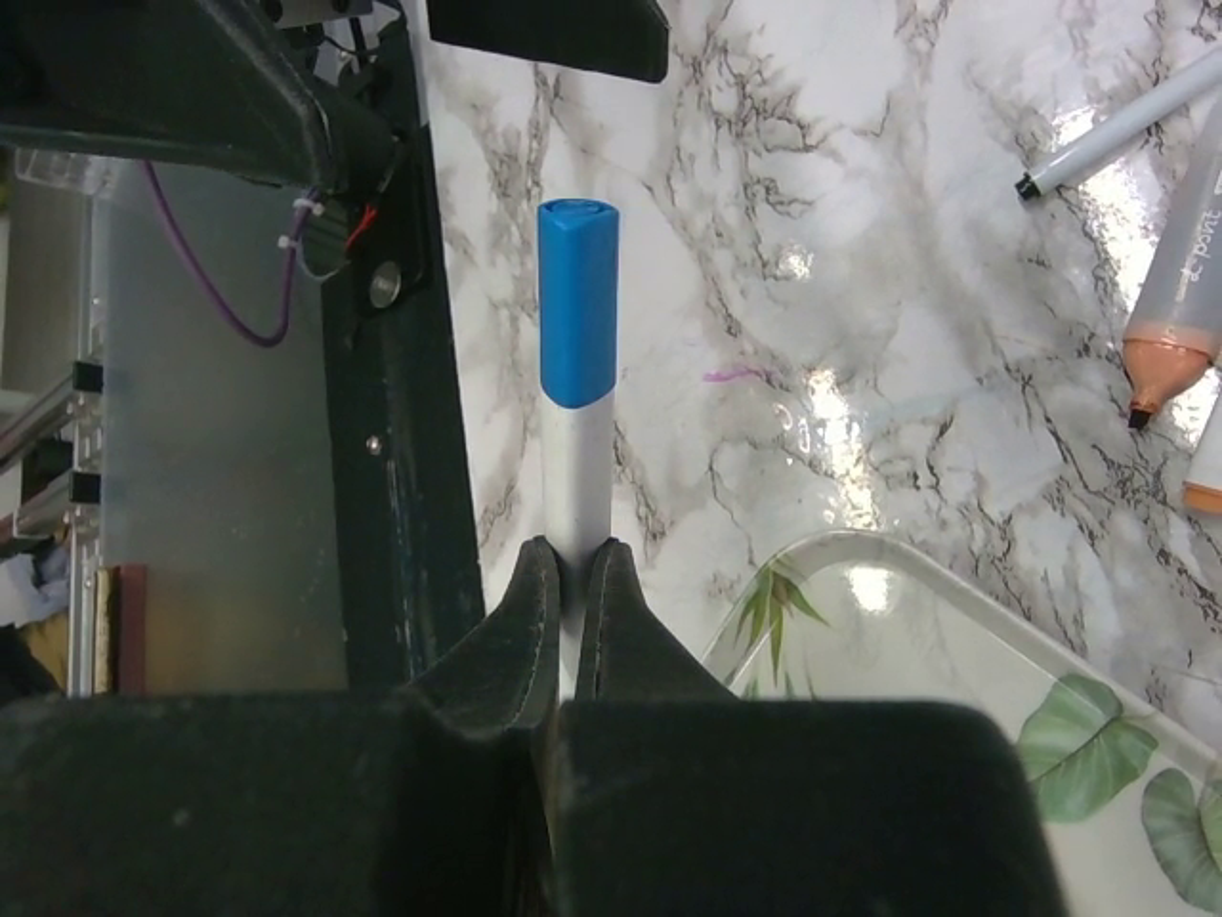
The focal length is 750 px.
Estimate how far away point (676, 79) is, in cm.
35.9
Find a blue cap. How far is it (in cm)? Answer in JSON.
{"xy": [579, 230], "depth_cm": 10.6}
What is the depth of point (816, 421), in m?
0.297
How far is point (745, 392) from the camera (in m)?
0.318
